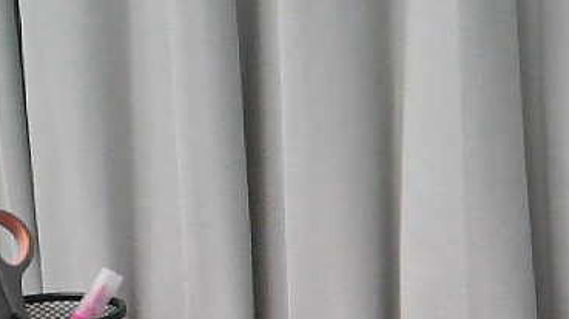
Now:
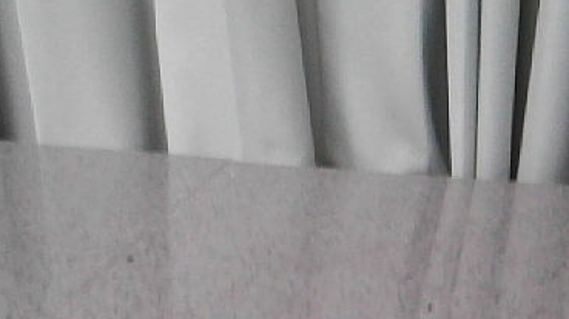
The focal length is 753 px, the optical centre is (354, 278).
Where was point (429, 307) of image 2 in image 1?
out of view
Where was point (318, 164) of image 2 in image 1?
out of view
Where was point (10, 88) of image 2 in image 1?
[271, 292]
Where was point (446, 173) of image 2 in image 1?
out of view
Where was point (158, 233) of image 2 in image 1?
out of view
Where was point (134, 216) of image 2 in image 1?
out of view
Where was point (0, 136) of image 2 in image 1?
out of view
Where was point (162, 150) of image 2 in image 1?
out of view
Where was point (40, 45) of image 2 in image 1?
[302, 260]
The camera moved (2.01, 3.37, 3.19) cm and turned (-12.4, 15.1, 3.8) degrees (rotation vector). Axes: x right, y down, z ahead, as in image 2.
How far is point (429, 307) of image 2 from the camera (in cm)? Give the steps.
Match in image 1: out of view, so can't triangulate
Estimated depth: about 38.7 cm
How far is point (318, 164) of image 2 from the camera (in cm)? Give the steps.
Match in image 1: out of view, so can't triangulate
Estimated depth: about 65.3 cm
